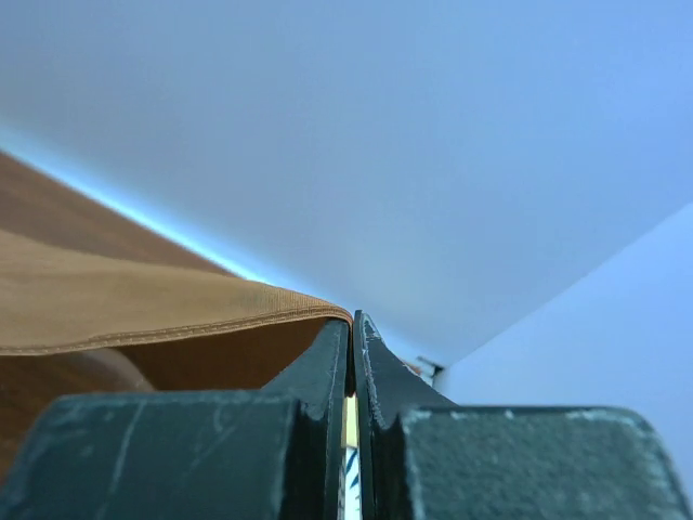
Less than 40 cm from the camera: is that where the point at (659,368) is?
No.
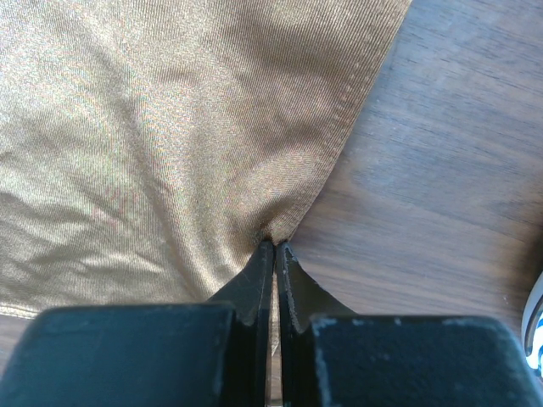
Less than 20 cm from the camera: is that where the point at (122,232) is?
Yes.
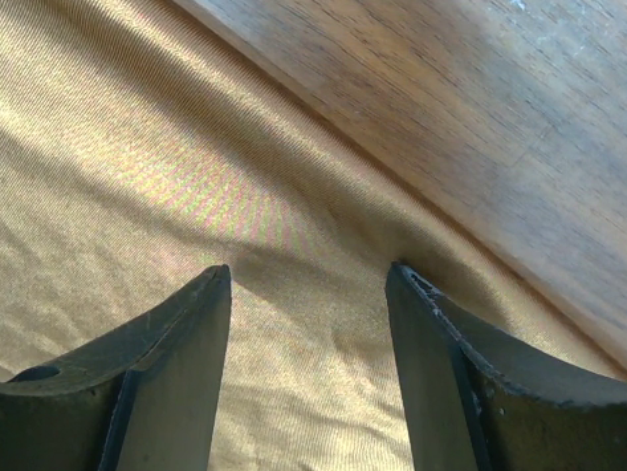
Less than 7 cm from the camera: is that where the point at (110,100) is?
No.
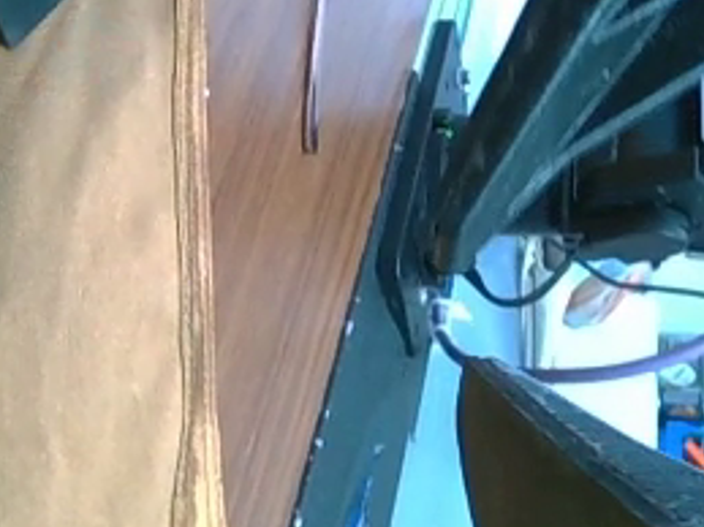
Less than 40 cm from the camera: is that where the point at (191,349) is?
Yes.
